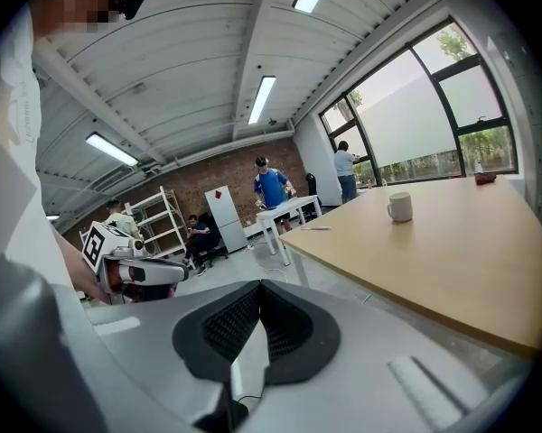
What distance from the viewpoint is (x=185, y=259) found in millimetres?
2340

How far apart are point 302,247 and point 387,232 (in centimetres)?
32.0

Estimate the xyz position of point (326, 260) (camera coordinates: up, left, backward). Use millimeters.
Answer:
(-135, -172, -397)

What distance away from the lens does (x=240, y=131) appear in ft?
10.111

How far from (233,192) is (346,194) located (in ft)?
8.694

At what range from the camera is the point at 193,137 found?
8.115ft

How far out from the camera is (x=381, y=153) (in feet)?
6.942

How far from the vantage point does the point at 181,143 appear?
2.449m

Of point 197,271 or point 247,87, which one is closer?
point 247,87

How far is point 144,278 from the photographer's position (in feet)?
0.393

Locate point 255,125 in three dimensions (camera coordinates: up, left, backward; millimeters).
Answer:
(2323, 383, -3068)

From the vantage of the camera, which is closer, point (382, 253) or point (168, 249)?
point (382, 253)

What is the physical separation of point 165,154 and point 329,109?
403.0cm

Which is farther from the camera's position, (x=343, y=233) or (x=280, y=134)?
(x=280, y=134)

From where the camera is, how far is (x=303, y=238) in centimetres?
62.3

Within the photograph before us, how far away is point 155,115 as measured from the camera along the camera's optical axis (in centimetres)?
138.2

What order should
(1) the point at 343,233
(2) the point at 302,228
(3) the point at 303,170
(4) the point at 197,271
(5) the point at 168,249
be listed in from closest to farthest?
(1) the point at 343,233
(2) the point at 302,228
(4) the point at 197,271
(5) the point at 168,249
(3) the point at 303,170

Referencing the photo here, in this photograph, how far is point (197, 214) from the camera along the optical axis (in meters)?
3.098

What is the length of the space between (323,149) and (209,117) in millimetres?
2664

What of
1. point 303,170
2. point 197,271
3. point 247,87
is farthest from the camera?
point 303,170

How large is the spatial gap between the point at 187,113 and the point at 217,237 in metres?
2.494

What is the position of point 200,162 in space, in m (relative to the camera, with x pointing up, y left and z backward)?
(1.359, 1.760, -3.045)

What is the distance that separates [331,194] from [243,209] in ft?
7.811
